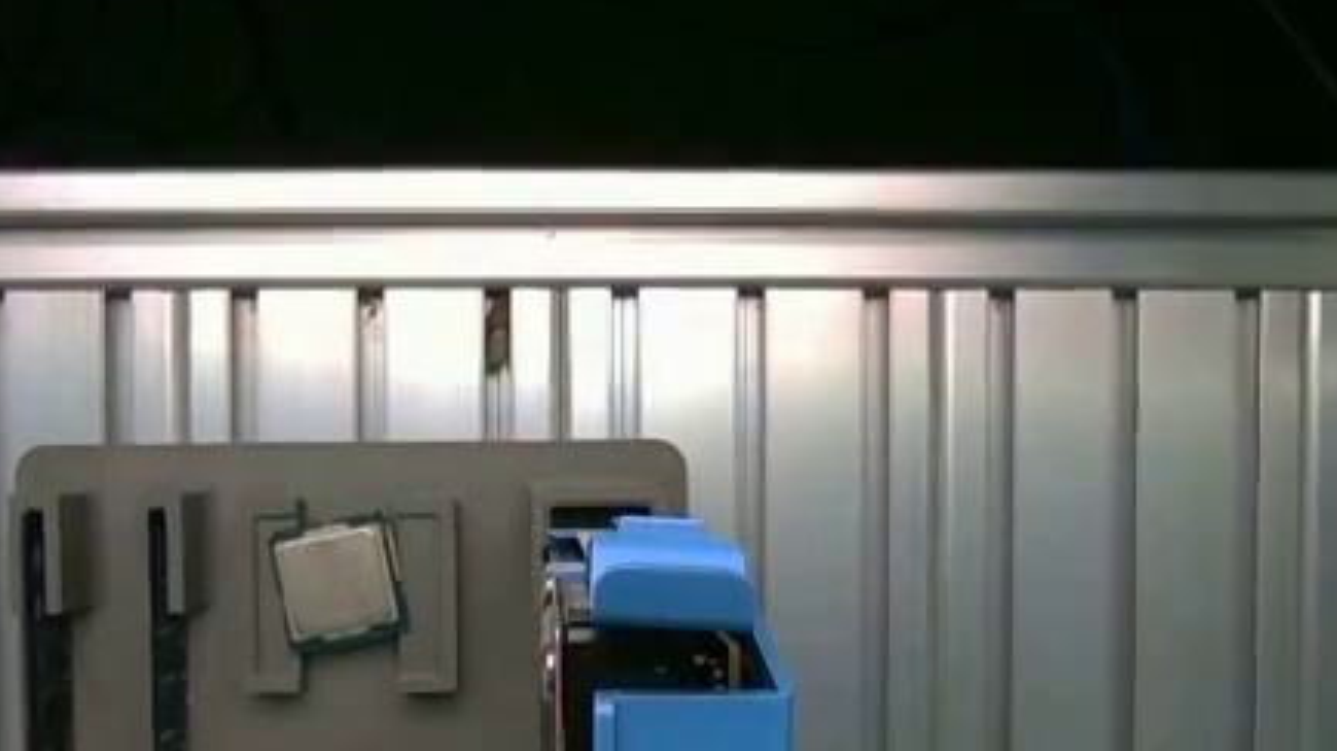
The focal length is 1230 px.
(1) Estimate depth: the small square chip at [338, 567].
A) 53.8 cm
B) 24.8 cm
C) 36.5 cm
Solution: C) 36.5 cm
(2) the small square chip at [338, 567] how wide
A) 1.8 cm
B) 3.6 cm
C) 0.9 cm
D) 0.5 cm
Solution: B) 3.6 cm
